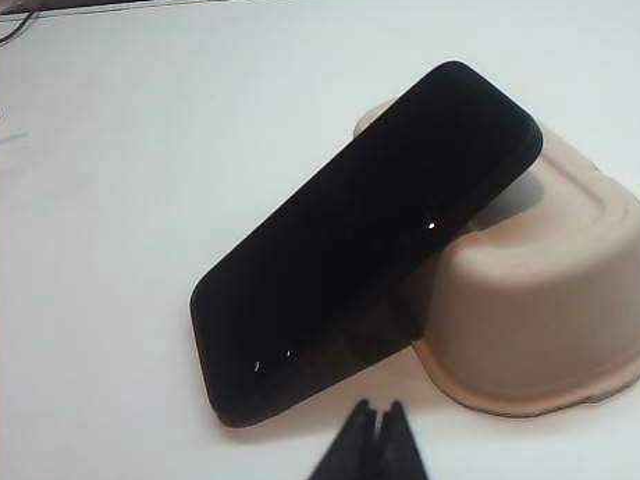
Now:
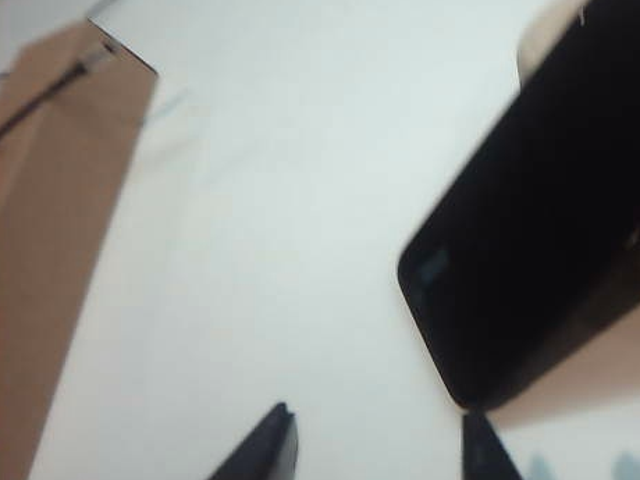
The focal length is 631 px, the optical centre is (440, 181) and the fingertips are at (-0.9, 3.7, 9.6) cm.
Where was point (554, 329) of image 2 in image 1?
[328, 327]
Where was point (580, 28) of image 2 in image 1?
[410, 95]
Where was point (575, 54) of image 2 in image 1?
[402, 113]
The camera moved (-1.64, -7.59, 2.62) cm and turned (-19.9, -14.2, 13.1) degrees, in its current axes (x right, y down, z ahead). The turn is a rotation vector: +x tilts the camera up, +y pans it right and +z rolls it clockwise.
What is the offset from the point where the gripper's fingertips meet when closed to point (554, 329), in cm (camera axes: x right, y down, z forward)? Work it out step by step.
In image 1: (328, 327)
Lens distortion: small
With the camera's turn undone = (328, 327) rotated by (19.9, 14.2, -13.1) degrees = (497, 109)
Parallax in y = 109 − 329 = -220 px
Pixels from centre = 109 − 181 = -72 px
Depth = (focal length × move down − pixels from centre × move ahead) ÷ parallax = (631 × (-7.59) − (-72) × 2.62) ÷ (-220) = (-4789.29 − (-188.64)) ÷ (-220) = -4600.65 ÷ (-220) = 20.9 cm
Right of the camera = (x − centre x) × depth ÷ focal length = (554 − 440) × 20.9 ÷ 631 = 3.8 cm
Down from the camera = (y − centre y) × depth ÷ focal length = (329 − 181) × 20.9 ÷ 631 = 4.9 cm
Offset = (right, down, depth) − fingertips = (3.8, 4.9, 20.9) − (-0.9, 3.7, 9.6) = (4.7, 1.2, 11.3) cm
Between the fingers? no
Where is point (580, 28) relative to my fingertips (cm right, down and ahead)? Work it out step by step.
In image 1: (410, 95)
Lens distortion: small
With the camera's turn undone = (410, 95) rotated by (19.9, 14.2, -13.1) degrees = (525, -161)
Parallax in y = -161 − 28 = -189 px
Pixels from centre = -161 − 181 = -342 px
Depth = (focal length × move down − pixels from centre × move ahead) ÷ parallax = (631 × (-7.59) − (-342) × 2.62) ÷ (-189) = (-4789.29 − (-896.04)) ÷ (-189) = -3893.25 ÷ (-189) = 20.6 cm
Right of the camera = (x − centre x) × depth ÷ focal length = (580 − 440) × 20.6 ÷ 631 = 4.6 cm
Down from the camera = (y − centre y) × depth ÷ focal length = (28 − 181) × 20.6 ÷ 631 = -5.0 cm
Offset = (right, down, depth) − fingertips = (4.6, -5.0, 20.6) − (-0.9, 3.7, 9.6) = (5.5, -8.7, 11.0) cm
Between the fingers? no
